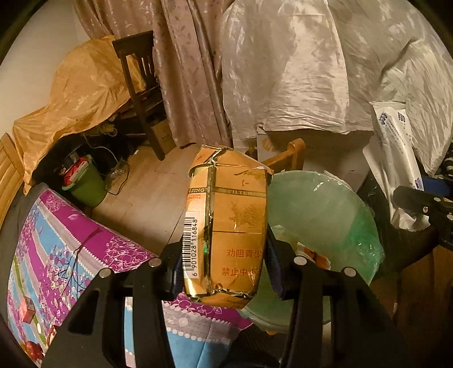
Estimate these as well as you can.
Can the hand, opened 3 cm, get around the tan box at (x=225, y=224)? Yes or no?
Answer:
No.
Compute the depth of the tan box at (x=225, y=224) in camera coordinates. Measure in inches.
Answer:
3.5 in.
